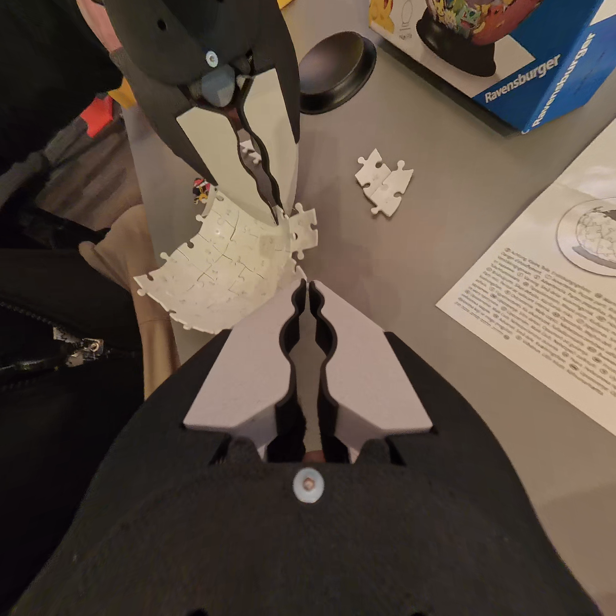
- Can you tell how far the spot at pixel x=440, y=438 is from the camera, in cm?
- 6.2 centimeters from the camera.
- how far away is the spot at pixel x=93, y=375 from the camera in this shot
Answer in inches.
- 9.0 inches or so.
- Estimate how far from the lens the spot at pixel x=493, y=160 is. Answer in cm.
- Maybe 18.1 centimeters.
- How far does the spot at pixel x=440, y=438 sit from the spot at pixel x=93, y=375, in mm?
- 278 millimeters or so.
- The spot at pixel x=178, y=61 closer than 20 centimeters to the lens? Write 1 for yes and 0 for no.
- 1
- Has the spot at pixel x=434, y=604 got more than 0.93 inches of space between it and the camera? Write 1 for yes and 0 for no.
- 1
